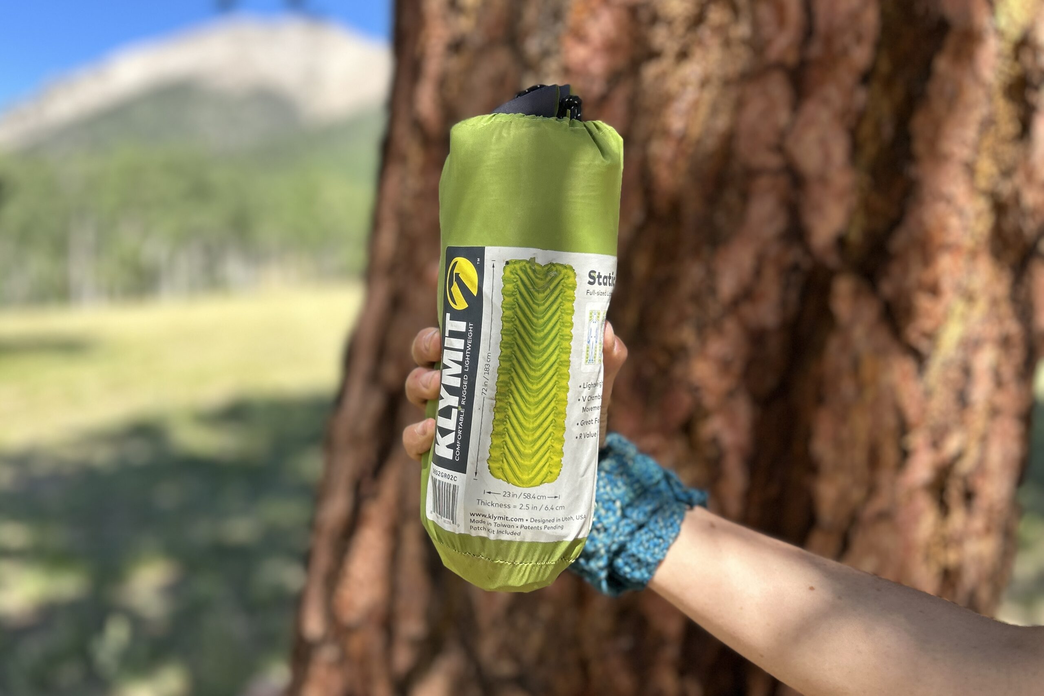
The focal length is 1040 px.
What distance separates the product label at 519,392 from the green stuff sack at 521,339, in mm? They're about 24 mm apart.
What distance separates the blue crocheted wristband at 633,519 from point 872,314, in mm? They're about 218 mm apart.
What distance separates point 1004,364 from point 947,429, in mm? They're about 66 mm apart.
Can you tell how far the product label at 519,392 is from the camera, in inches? Its depth is about 18.1 in.
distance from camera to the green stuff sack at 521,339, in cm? About 45.8 cm from the camera.
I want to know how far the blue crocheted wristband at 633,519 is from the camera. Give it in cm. That's 51.2 cm.
